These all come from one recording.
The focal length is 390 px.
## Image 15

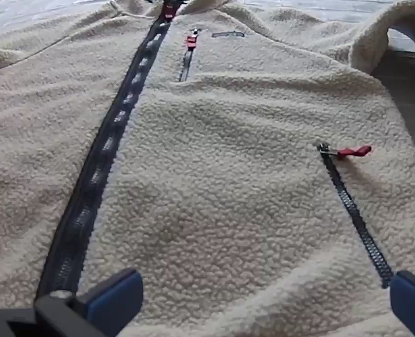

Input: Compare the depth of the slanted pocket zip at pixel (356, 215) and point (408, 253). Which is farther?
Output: I'd go with the slanted pocket zip at pixel (356, 215).
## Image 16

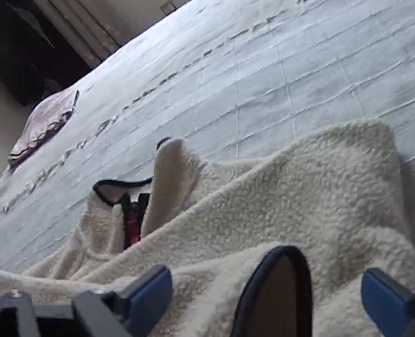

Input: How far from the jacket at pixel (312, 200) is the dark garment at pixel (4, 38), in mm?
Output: ~2265 mm
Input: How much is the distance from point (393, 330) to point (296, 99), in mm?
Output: 354 mm or so.
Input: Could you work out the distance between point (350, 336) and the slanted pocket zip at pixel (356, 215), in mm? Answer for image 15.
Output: It's about 106 mm.
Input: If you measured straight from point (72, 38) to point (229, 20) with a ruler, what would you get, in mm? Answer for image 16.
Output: About 1700 mm.
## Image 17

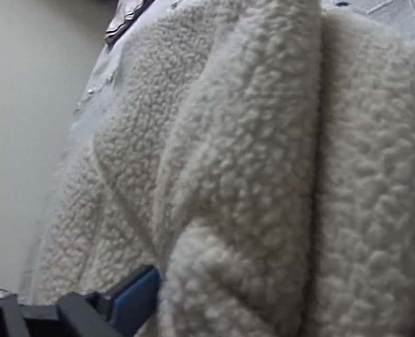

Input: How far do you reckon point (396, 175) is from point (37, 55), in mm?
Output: ~2005 mm
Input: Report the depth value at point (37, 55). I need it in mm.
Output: The camera is 1775 mm from point (37, 55).
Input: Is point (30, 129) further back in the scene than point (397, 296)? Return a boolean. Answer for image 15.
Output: True
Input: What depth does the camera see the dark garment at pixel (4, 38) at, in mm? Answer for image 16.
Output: Its depth is about 1948 mm.
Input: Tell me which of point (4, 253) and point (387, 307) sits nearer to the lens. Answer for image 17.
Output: That's point (387, 307).
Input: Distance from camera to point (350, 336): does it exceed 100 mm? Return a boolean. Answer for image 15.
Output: True
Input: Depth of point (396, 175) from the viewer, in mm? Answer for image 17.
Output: 91 mm or so.
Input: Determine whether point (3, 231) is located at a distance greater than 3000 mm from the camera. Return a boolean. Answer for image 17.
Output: False
